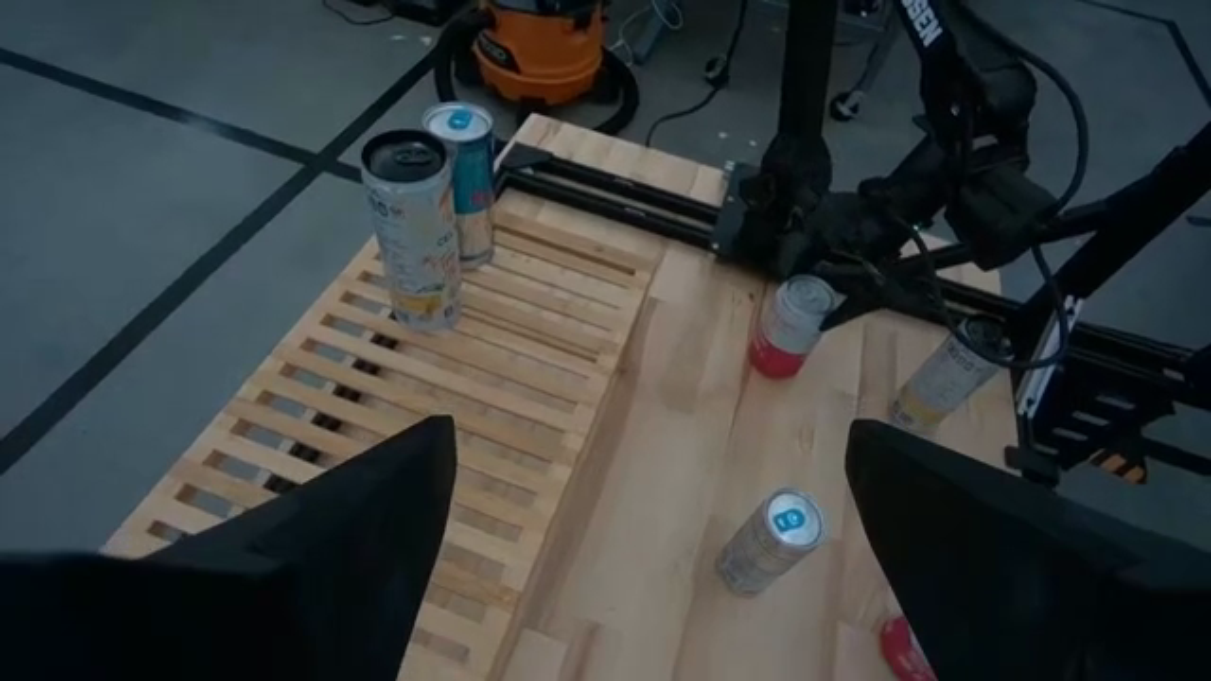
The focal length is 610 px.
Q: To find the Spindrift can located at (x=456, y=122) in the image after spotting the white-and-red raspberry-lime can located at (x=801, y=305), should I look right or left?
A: left
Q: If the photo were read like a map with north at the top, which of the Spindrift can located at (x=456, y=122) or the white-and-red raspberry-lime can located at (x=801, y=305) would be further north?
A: the Spindrift can
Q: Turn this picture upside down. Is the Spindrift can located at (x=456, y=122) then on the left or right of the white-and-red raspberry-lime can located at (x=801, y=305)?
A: right
